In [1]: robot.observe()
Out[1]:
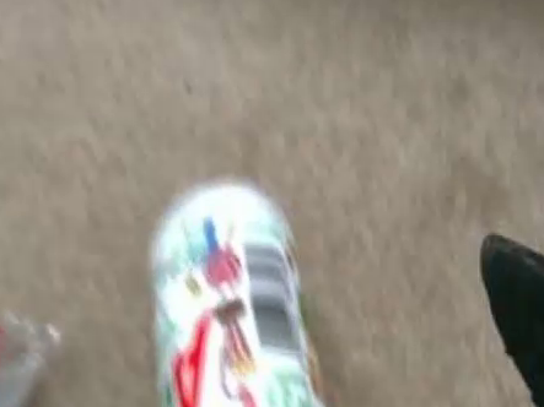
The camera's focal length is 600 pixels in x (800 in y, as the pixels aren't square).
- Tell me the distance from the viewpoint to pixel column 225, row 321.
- 15.9 centimetres
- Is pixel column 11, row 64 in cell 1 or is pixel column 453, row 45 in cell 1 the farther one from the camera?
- Pixel column 453, row 45 in cell 1
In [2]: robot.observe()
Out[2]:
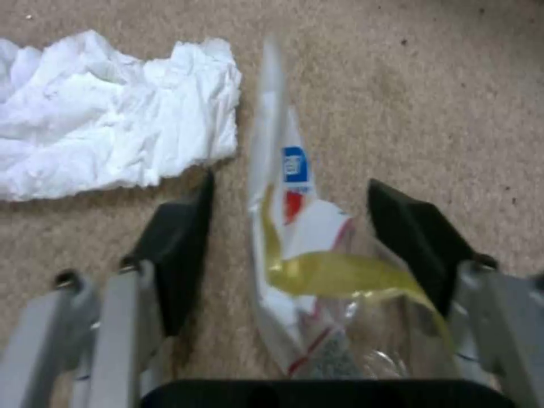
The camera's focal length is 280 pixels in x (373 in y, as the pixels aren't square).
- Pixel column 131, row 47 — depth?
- 18.0 centimetres
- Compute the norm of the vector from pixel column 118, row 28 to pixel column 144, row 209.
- 11.0 centimetres
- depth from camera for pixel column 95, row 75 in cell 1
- 27.1 centimetres
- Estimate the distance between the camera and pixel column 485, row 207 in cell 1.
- 27.8 centimetres
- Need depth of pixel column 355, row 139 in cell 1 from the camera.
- 28.3 centimetres
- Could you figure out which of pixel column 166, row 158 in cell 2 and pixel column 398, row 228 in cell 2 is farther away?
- Pixel column 166, row 158 in cell 2
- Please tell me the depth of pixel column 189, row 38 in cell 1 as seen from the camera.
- 29.4 centimetres
